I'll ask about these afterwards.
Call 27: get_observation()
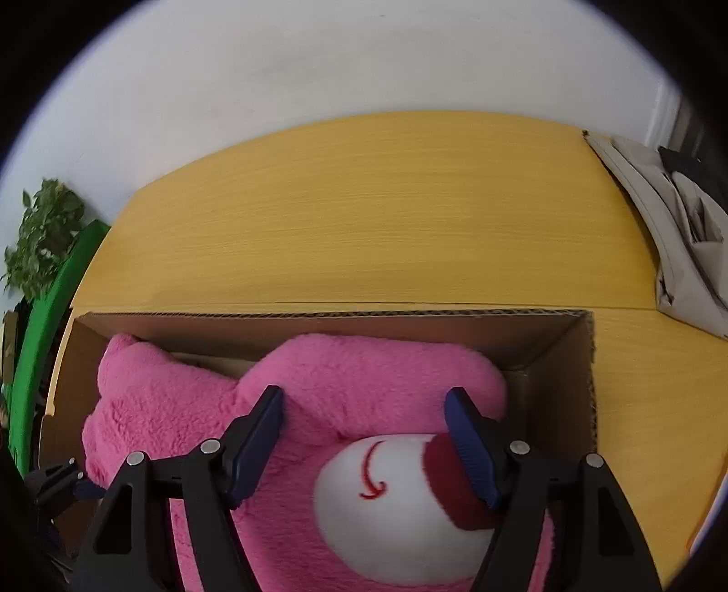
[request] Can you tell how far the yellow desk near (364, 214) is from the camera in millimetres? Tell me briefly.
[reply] Its depth is about 272 millimeters.
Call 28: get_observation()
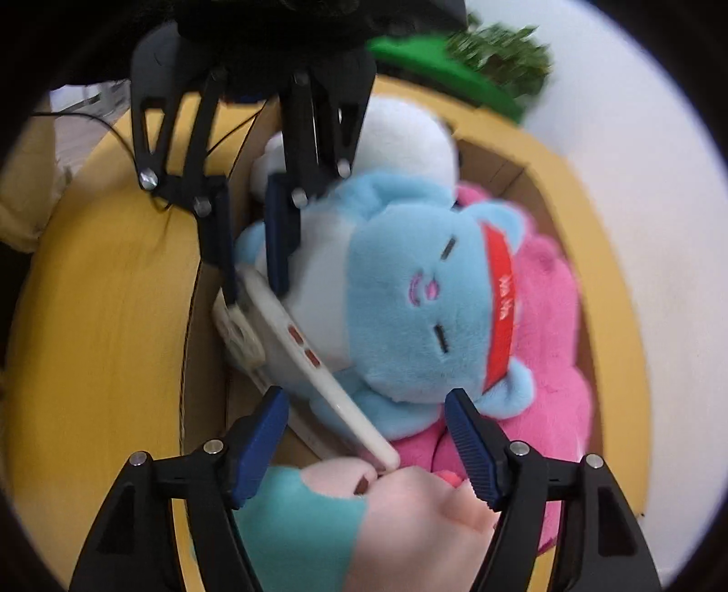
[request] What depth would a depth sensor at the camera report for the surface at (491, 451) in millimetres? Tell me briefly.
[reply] The camera is 74 millimeters from the surface at (491, 451).
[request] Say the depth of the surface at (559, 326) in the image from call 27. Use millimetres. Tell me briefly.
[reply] Close to 110 millimeters.
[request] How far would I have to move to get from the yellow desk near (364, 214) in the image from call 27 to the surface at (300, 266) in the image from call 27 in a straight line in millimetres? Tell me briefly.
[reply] 84 millimeters or so.
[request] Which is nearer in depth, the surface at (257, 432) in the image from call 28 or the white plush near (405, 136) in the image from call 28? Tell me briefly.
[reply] the surface at (257, 432) in the image from call 28
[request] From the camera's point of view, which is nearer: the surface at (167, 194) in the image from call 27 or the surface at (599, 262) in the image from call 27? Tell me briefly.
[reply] The surface at (599, 262) in the image from call 27.
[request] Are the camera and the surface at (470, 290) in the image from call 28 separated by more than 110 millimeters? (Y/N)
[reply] Y
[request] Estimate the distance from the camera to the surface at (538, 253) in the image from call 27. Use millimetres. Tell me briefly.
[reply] 213 millimeters from the camera.
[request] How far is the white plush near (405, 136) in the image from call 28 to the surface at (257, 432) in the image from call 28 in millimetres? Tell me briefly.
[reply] Around 235 millimeters.
